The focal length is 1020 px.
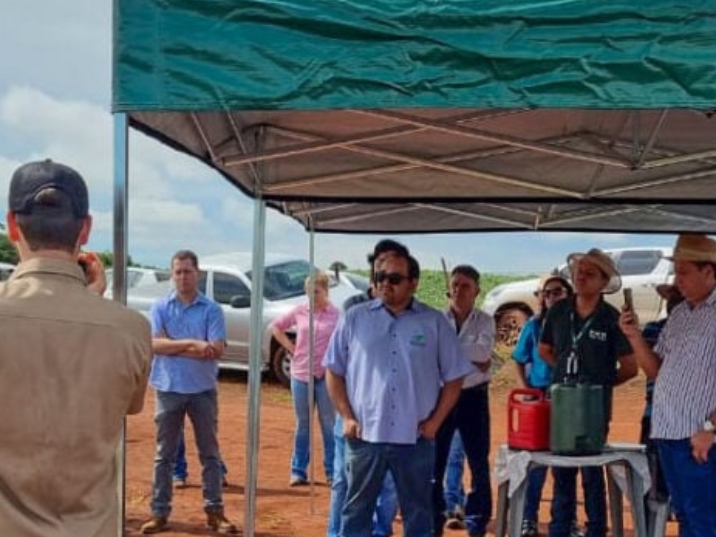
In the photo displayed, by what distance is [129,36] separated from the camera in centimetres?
301

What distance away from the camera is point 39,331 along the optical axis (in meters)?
2.41

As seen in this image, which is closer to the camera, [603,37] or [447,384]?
[603,37]

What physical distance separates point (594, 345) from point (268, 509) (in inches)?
147

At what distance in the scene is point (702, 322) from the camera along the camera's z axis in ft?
15.9

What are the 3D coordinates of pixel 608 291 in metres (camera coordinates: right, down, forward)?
(1.54, 0.14, 6.18)

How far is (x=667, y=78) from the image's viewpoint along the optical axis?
2963 millimetres

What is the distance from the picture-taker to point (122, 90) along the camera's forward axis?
3.00 metres

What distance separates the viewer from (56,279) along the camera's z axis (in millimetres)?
2490

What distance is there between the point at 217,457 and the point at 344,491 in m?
1.55

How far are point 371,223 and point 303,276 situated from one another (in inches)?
353

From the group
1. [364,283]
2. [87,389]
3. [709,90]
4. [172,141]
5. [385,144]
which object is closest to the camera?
[87,389]

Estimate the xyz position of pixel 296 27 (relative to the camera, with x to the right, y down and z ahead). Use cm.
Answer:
(-18, -70, 305)

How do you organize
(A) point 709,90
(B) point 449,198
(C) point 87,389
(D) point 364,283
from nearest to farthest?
1. (C) point 87,389
2. (A) point 709,90
3. (B) point 449,198
4. (D) point 364,283

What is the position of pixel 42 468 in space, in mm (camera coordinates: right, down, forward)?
(-733, 468, 2425)

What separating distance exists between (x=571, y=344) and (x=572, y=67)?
3.08 meters

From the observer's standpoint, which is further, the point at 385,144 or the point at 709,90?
the point at 385,144

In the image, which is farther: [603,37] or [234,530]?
[234,530]

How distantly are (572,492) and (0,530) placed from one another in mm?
4814

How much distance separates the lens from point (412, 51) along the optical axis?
3044 millimetres

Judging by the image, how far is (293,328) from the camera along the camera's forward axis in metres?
11.6

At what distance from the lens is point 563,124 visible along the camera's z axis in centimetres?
520

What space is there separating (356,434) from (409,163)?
149 cm
